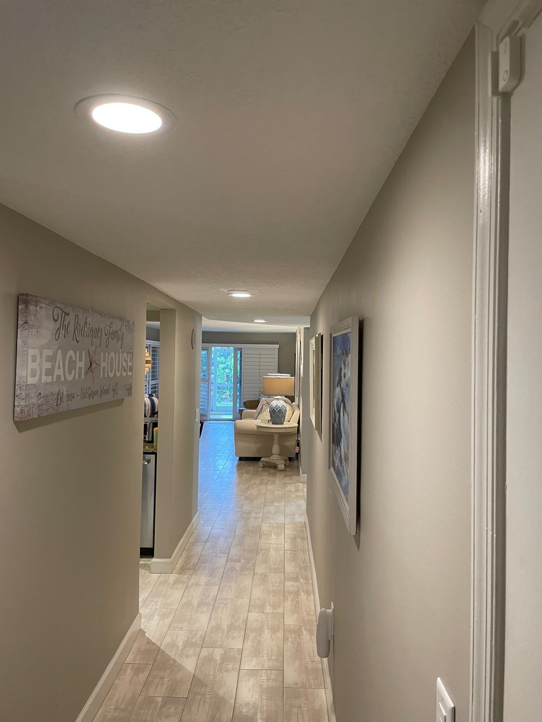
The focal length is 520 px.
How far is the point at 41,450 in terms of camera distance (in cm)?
194

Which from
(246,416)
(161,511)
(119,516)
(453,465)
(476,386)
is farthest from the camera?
(246,416)

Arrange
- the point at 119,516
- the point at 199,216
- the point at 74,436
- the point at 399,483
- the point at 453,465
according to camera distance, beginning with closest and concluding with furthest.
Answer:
the point at 453,465, the point at 399,483, the point at 199,216, the point at 74,436, the point at 119,516

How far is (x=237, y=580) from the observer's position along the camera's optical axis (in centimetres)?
406

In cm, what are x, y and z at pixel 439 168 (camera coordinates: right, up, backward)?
(28, 32, -85)

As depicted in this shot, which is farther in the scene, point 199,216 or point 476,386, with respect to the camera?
point 199,216

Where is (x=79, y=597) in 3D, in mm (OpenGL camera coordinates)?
(-873, -1076, -2346)

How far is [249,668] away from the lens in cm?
293

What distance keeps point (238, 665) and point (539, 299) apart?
3072 mm

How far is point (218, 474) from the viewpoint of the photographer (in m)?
7.68

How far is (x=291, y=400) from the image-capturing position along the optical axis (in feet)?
36.6

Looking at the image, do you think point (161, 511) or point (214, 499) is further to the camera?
point (214, 499)

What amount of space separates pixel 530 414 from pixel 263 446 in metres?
8.17

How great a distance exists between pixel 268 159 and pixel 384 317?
1.58 feet

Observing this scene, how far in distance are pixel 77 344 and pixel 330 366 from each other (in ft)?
3.83

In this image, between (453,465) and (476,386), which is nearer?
(476,386)

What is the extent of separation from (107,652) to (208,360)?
1151 cm

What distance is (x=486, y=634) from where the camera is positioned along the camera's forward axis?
63cm

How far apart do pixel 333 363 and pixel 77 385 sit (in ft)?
3.71

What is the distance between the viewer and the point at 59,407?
6.65 feet

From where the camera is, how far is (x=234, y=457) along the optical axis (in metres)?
9.06

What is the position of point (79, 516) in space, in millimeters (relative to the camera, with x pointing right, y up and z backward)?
(-869, -707, -2340)

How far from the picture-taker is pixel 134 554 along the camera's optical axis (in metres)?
3.26
